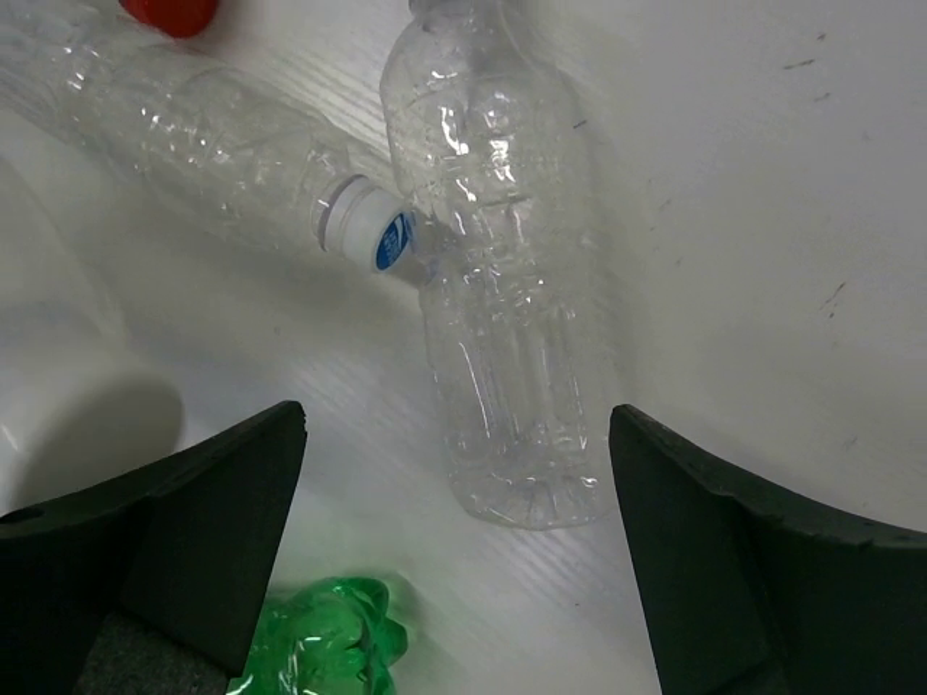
As seen in the photo, from the gripper the green plastic bottle is off to the left.
In the camera's frame, moving the white cap @ [368, 225] to where the green plastic bottle @ [326, 640] is takes 2.2cm left, 16.2cm down and 2.3cm forward.
